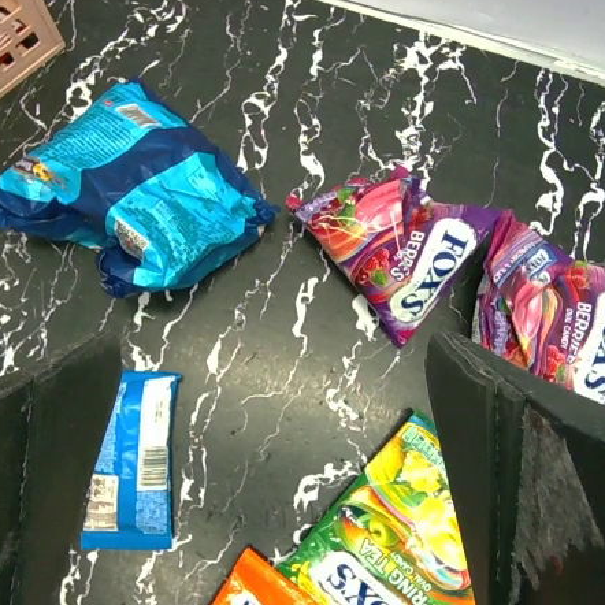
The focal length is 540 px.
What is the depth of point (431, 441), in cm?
40.2
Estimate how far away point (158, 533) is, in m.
0.39
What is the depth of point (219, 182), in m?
0.42
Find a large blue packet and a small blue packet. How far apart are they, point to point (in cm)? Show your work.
Large blue packet: at (130, 184), depth ≈ 38.0 cm
Small blue packet: at (130, 487), depth ≈ 38.3 cm
Difference in the image plane ≈ 21.6 cm
Depth difference = 38.3 − 38.0 = 0.3 cm
Total distance = √(difference in the image plane² + depth difference²) = √(21.6² + 0.3²) = 21.6 cm
